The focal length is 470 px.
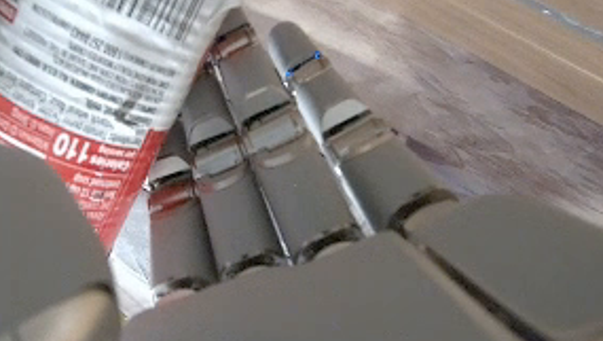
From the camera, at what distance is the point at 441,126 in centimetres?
66.4

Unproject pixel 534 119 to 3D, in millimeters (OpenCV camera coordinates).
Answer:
(263, -58, 662)

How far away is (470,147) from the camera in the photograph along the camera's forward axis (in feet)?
2.175

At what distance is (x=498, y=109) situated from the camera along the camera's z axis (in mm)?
662

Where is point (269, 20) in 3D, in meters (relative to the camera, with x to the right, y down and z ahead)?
(-0.049, -0.197, 0.675)

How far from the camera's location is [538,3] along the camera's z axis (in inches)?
15.59

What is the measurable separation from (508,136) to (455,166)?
0.217ft

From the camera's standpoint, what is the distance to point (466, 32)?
1.918 feet

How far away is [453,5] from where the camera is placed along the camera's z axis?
0.511 metres

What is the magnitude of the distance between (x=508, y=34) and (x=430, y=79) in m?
0.156

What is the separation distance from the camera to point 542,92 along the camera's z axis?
66.0 centimetres

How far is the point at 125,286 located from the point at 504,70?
1.980 ft

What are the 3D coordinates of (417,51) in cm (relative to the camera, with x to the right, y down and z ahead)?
(13.8, -14.1, 66.4)

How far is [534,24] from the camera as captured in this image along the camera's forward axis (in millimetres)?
445

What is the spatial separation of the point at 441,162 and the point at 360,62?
153 mm

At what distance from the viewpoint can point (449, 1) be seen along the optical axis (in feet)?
1.654
